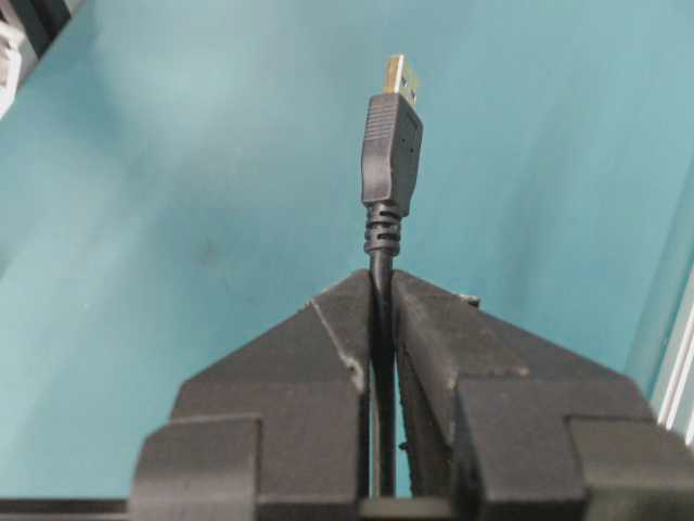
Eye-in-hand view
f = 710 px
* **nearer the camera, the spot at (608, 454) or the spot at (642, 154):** the spot at (608, 454)
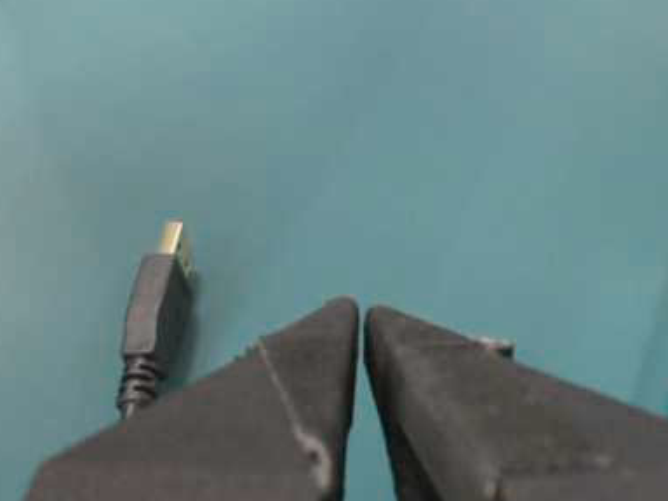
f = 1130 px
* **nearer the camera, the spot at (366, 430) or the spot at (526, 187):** the spot at (366, 430)
